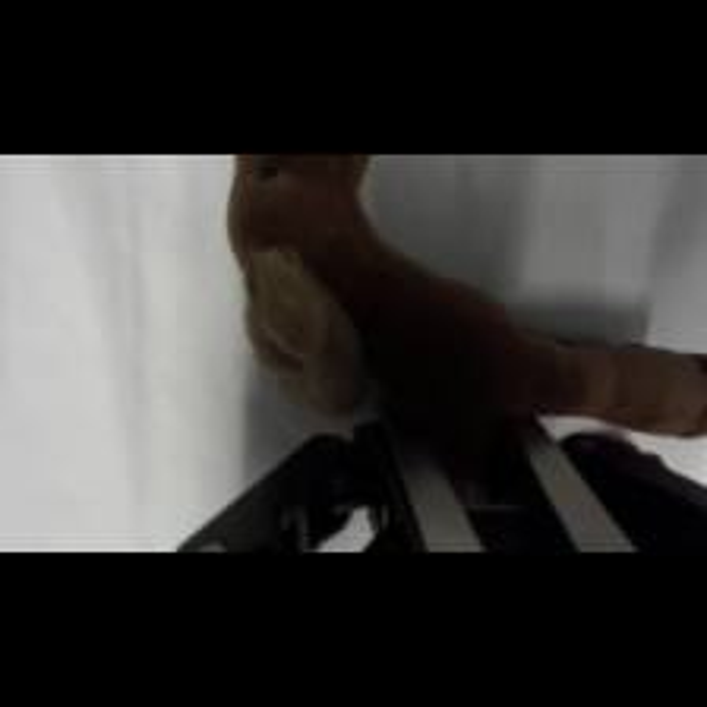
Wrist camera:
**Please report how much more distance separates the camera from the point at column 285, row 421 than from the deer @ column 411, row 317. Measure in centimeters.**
5.2 cm

